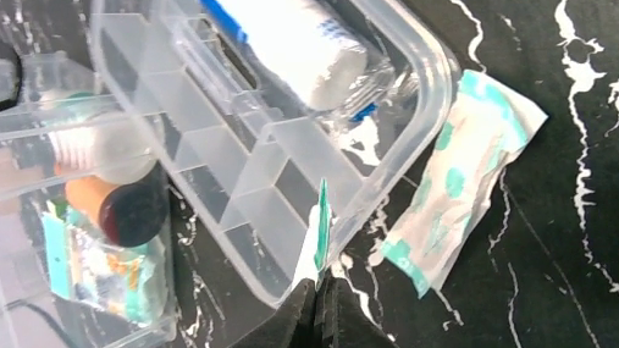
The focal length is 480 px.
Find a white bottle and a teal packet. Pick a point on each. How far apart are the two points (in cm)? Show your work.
White bottle: pixel (261, 7), depth ~ 17.8 cm
Teal packet: pixel (492, 123), depth ~ 15.8 cm
Gap across the image ~ 9.3 cm
Depth gap = 17.8 - 15.8 = 2.0 cm
Straight-line distance = sqrt(gap across the image**2 + depth gap**2) = sqrt(9.3**2 + 2.0**2) = 9.5 cm
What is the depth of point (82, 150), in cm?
26.9
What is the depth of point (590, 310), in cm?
16.3
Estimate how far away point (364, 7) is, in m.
0.180
